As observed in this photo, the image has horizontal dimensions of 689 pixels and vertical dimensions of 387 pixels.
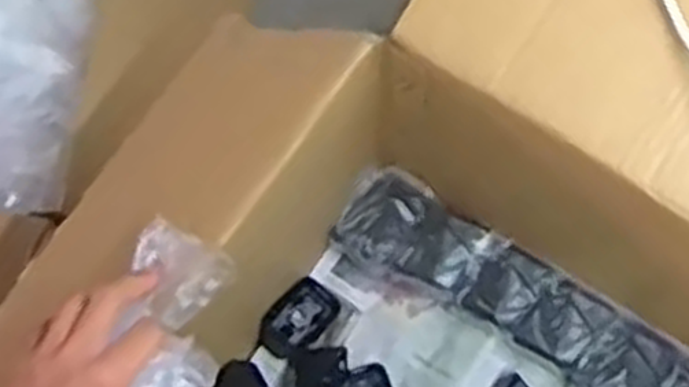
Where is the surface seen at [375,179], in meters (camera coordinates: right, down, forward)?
(0.027, -0.012, 0.956)

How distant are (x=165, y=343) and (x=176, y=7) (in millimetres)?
660

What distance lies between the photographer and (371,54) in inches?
29.11

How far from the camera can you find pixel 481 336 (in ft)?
3.11

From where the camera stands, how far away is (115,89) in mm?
1199

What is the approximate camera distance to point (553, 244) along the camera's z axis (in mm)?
873

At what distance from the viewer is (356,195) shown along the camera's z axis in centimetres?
94.1

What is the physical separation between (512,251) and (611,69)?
253mm

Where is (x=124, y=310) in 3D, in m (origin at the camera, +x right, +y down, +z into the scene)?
(-0.128, 0.068, 0.638)

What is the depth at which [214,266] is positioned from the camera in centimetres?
67.3

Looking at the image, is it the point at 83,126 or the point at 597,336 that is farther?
the point at 83,126

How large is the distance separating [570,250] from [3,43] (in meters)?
0.70

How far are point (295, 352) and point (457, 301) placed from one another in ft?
0.47

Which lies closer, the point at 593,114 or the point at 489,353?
the point at 593,114

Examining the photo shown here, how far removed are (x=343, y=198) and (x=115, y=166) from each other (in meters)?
0.20

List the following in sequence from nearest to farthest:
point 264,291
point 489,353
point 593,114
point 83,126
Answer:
1. point 593,114
2. point 264,291
3. point 489,353
4. point 83,126

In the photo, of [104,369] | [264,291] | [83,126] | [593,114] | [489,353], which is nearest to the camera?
[104,369]

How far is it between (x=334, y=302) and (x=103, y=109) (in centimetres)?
40.0

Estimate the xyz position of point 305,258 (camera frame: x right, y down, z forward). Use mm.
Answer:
(-33, 55, 917)

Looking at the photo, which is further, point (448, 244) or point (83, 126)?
point (83, 126)

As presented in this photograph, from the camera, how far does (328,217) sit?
0.91m

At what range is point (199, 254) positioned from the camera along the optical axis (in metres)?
0.68

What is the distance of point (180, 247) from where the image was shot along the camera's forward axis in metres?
0.68
